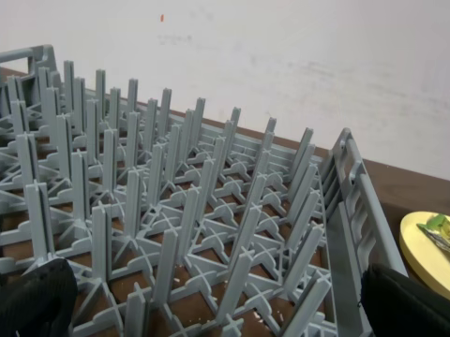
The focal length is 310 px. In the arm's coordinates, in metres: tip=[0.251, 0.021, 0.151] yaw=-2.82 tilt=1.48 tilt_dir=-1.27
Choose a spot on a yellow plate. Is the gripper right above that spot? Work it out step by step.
Yellow plate: at (448, 277)
Going straight down, the gripper lands: below the image
Error right in the image ≈ 0.311 m
Error up in the image ≈ 0.175 m
Image right, in the arm's axes = (cos(yaw), sin(yaw)) = (cos(-2.82), sin(-2.82)) = (-0.949, -0.316)
Image up, in the arm's axes = (-sin(yaw), cos(yaw)) = (0.316, -0.949)
Move = error right × image right + error up × image up = 0.311 × (-0.949, -0.316) + 0.175 × (0.316, -0.949) = (-0.240, -0.264) m
New position = tip + move = (0.251, 0.021) + (-0.240, -0.264) = (0.011, -0.243) m
Distance to move = √((-0.240)² + (-0.264)²) = 0.357 m
Lined up (within 0.02 m)? 0.357 ≥ 0.02, so no
